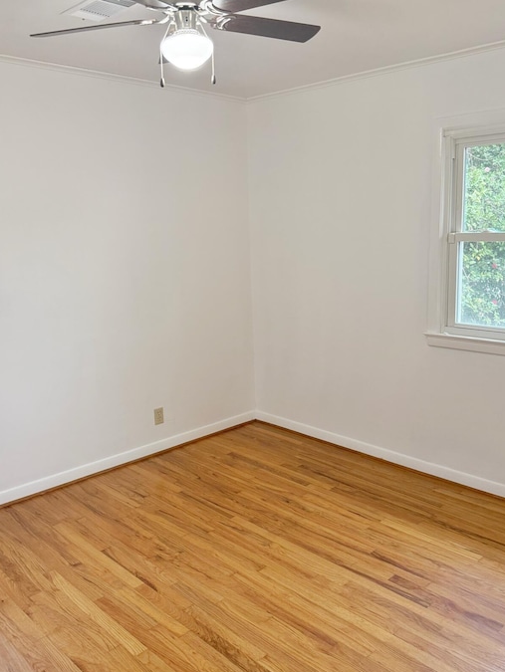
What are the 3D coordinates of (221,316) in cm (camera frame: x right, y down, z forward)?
(-23, -15, 446)

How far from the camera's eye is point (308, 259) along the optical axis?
4.19 m

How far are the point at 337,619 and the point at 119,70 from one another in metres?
3.11

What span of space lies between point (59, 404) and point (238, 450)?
1.27 metres

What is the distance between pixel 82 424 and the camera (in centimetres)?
378

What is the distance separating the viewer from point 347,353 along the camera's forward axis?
4061 mm

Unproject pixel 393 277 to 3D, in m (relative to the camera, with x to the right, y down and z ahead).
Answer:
(0.89, -0.37, 3.71)

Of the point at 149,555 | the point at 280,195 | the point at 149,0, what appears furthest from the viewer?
the point at 280,195

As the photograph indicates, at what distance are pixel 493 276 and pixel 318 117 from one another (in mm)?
1573

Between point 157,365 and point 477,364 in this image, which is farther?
point 157,365

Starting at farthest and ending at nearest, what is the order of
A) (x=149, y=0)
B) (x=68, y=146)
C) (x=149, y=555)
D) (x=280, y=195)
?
1. (x=280, y=195)
2. (x=68, y=146)
3. (x=149, y=555)
4. (x=149, y=0)

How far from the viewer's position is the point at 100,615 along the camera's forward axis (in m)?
2.47

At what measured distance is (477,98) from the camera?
3.15m

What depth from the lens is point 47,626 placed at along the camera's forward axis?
2414 mm

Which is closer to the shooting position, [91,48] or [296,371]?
[91,48]

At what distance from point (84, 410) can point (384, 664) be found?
235 cm

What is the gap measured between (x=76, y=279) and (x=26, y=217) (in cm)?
46

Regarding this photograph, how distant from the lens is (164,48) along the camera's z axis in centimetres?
199

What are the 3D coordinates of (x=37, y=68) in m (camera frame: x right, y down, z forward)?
(-1.20, -1.49, 3.31)

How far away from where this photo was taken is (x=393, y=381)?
3.81 metres

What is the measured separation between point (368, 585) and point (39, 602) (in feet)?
4.66

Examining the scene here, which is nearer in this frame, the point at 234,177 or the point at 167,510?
the point at 167,510

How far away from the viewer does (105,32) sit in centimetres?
275
